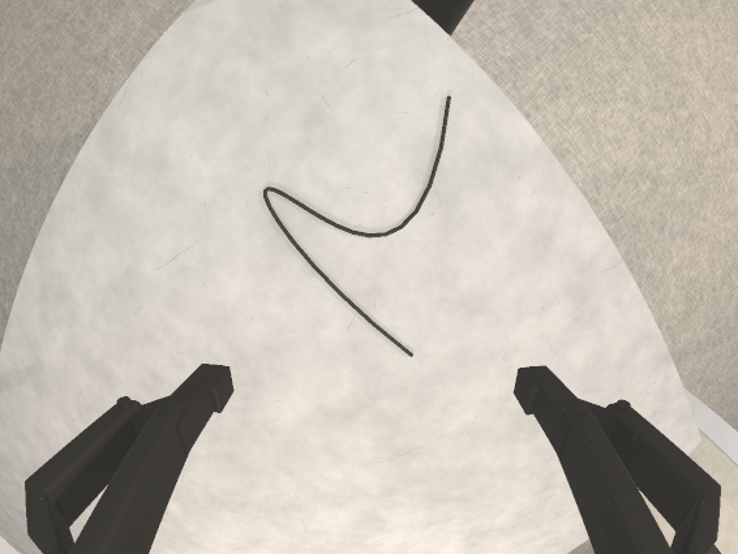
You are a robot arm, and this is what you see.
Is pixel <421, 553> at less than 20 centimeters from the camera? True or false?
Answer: False.
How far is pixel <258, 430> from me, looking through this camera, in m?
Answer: 0.434 meters.
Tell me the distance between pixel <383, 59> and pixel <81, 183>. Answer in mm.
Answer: 378 millimeters.
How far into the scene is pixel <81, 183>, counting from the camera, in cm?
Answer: 34.6 centimeters.
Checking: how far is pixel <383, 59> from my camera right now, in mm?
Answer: 322 millimeters.
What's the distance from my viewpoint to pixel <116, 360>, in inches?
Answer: 16.1 inches.
